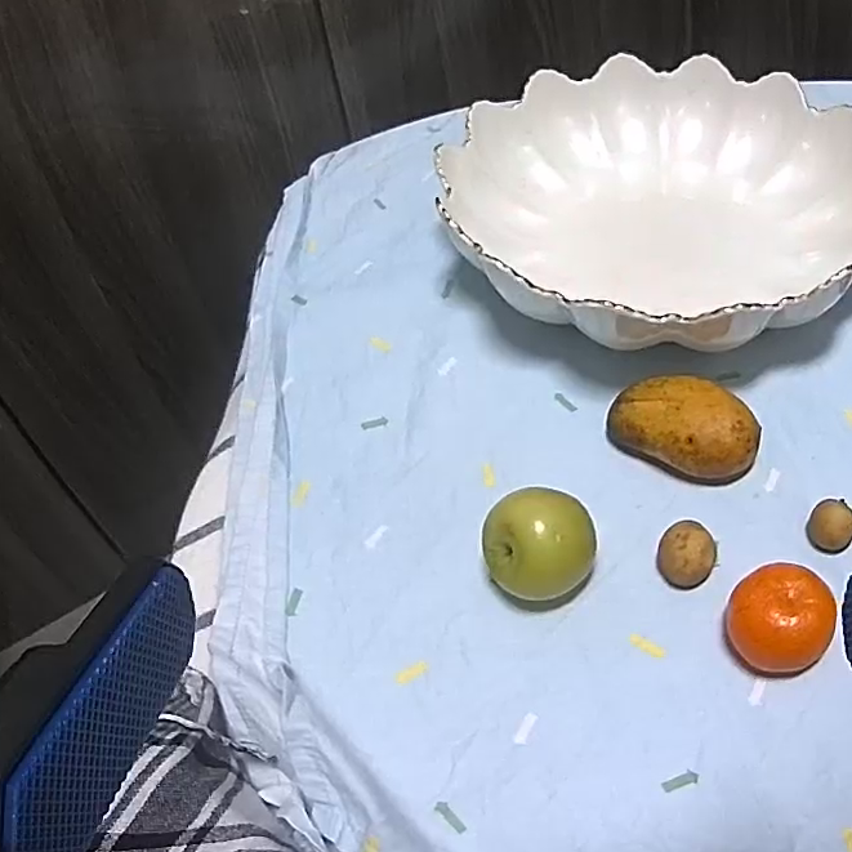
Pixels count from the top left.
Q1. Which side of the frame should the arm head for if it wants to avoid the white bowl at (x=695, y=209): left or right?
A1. left

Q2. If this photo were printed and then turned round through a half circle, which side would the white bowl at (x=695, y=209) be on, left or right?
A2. left

